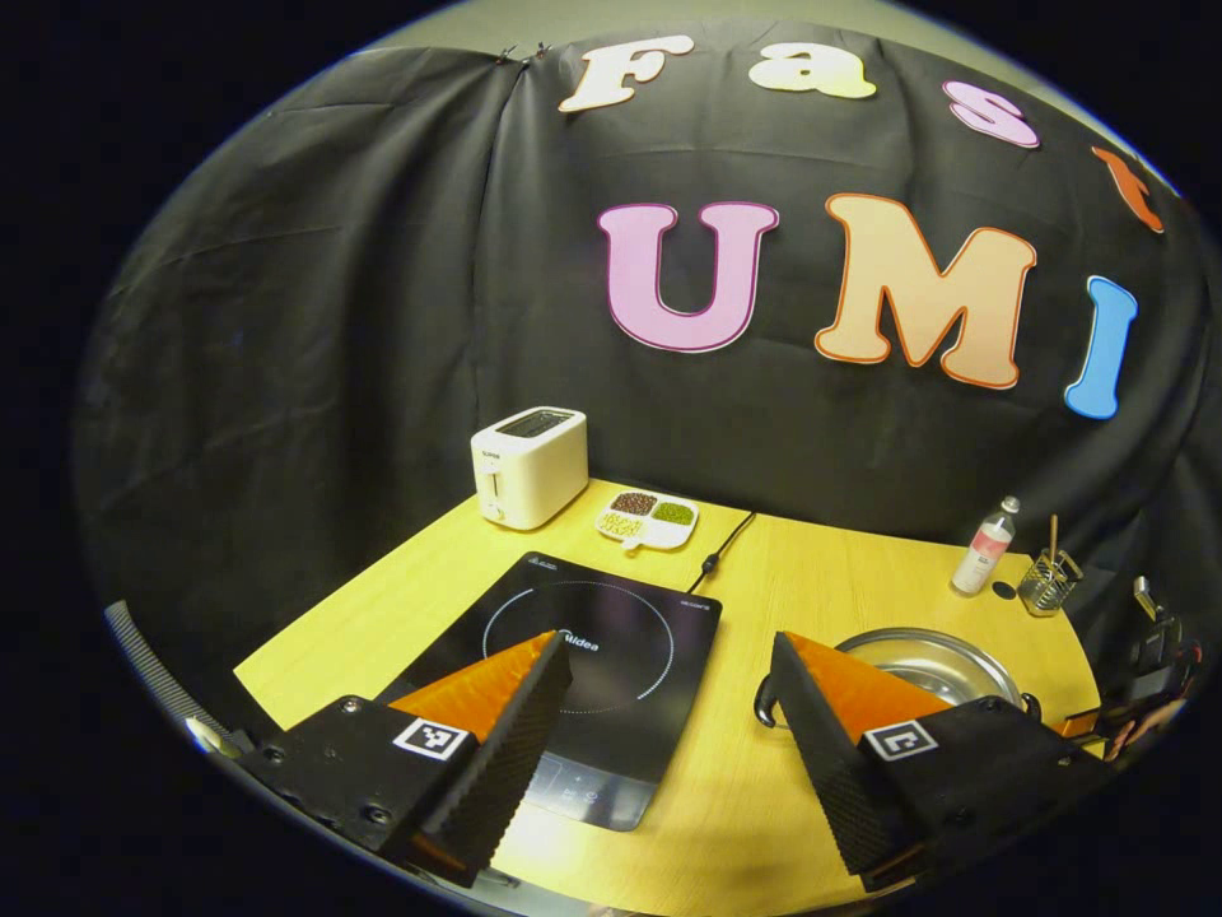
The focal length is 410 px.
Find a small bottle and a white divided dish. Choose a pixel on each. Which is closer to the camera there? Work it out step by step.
Small bottle: pixel (996, 530), depth ≈ 46.2 cm
White divided dish: pixel (628, 524), depth ≈ 66.1 cm
Comparison: 46.2 < 66.1
Closer: small bottle
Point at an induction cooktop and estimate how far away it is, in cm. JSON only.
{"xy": [634, 625], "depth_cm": 41.2}
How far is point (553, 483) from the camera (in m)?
0.650
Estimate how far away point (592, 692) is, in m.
0.322
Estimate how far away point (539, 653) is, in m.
0.126
